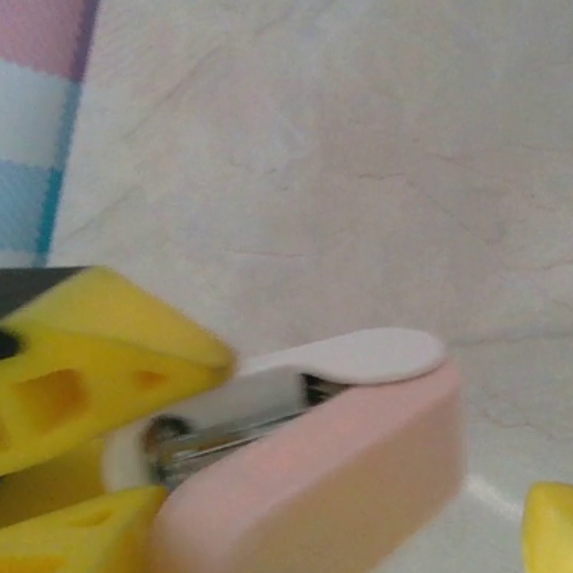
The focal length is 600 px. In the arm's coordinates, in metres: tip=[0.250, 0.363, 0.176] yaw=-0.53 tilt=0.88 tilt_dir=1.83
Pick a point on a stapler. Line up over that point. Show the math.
Stapler: at (313, 494)
Going straight down, the gripper lands at: (345, 515)
Gap right in the picture ≈ 0.001 m
Gap up in the picture ≈ 0.004 m
Picture right, in the arm's axes = (cos(yaw), sin(yaw)) = (cos(-0.53), sin(-0.53)) = (0.863, -0.506)
Picture up, in the arm's axes = (-sin(yaw), cos(yaw)) = (0.506, 0.863)
Move = gap right * picture right + gap up * picture up = 0.001 * (0.863, -0.506) + 0.004 * (0.506, 0.863) = (0.003, 0.003) m
New position = tip + move = (0.250, 0.363) + (0.003, 0.003) = (0.253, 0.366) m
Distance to move = sqrt(0.003^2 + 0.003^2) = 0.004 m
Lined up to begin with (within 0.02 m)? 0.004 < 0.02, so yes
